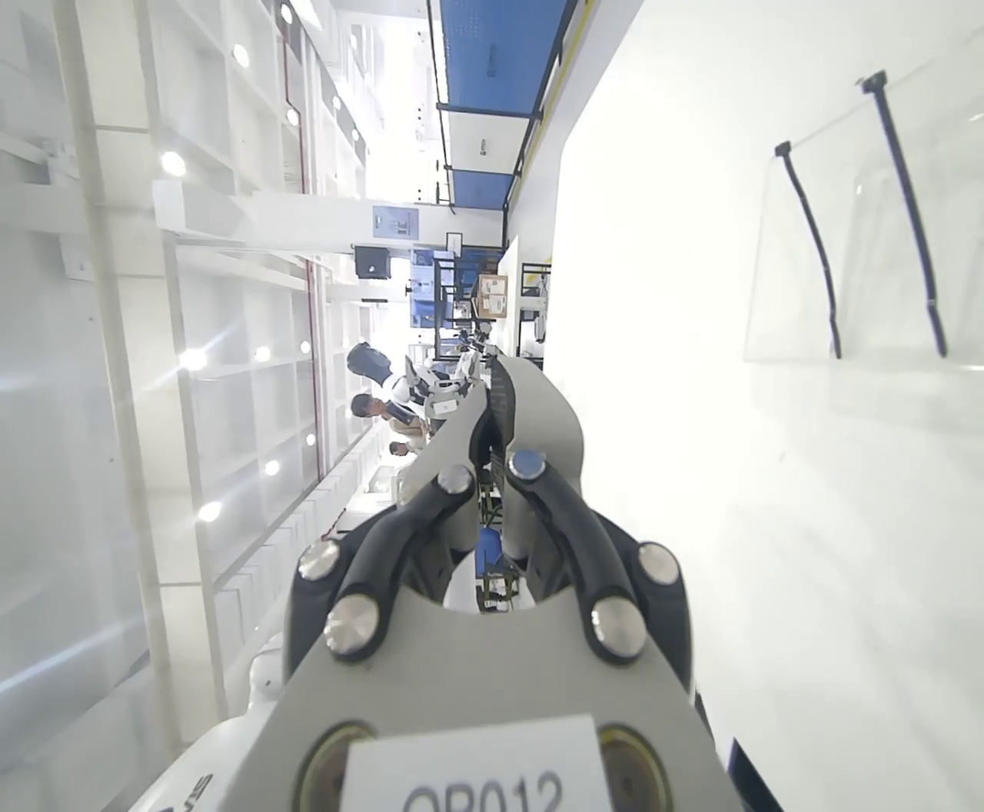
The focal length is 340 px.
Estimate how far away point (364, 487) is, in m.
5.474
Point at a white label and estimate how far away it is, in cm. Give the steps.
Position in the image: (544, 765)
Opposite edges: (347, 763), (601, 763)
Size in pixels = 601 - 347 = 254 px
Real size ≈ 3.2 cm
Depth = focal length × real size / size in pixels = 340 × 3.2 / 254 = 4.3 cm
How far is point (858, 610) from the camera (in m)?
0.140
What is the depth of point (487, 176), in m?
4.363
